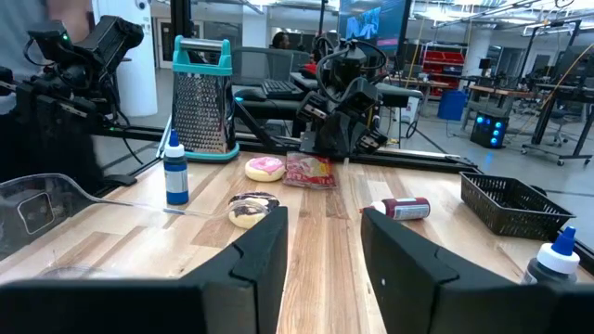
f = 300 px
Give me the depth of the spot at (558,111).
Options: 210.6 cm | 855.3 cm | 424.4 cm
424.4 cm
How long would a straight line from the spot at (498,214) to the spot at (320,134) be?
Options: 41.0 cm | 23.6 cm
41.0 cm
Please tell me whether the spot at (494,134) or the spot at (113,242) is farther from the camera.
Options: the spot at (113,242) | the spot at (494,134)
the spot at (494,134)
